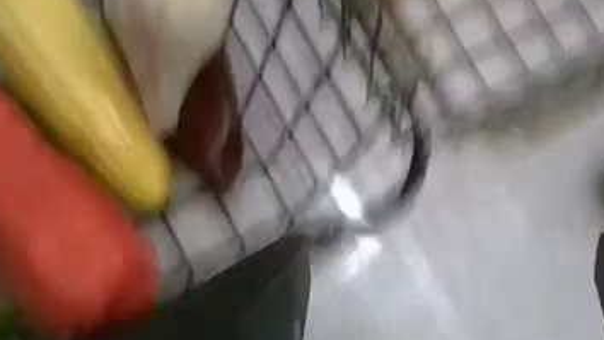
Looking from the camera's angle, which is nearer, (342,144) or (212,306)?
(212,306)

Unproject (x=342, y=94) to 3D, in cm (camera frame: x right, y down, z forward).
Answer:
(2.3, -4.1, 30.3)

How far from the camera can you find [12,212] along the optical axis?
212 millimetres

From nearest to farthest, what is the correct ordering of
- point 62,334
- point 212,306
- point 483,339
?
point 212,306
point 62,334
point 483,339

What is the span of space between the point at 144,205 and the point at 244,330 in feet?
0.598

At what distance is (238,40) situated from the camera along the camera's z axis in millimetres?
306

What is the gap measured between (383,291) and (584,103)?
171 mm

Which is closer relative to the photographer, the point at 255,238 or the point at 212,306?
the point at 212,306

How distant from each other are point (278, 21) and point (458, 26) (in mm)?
106

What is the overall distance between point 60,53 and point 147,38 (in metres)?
0.045

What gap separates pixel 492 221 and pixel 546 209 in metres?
0.035

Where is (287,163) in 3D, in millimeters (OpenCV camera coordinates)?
(-6, -4, 289)

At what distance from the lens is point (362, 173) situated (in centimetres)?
29.2

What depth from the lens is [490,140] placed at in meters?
0.304

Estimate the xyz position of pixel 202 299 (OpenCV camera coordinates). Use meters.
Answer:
(-0.013, 0.018, 0.081)

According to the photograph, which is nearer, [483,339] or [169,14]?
[169,14]

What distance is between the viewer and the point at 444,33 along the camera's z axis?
1.049ft

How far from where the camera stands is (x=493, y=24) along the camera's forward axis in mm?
325

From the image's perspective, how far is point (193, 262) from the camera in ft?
0.887

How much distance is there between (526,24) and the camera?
0.327 m

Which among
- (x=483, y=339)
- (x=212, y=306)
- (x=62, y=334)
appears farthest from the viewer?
(x=483, y=339)

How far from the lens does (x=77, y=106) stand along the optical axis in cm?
24.0
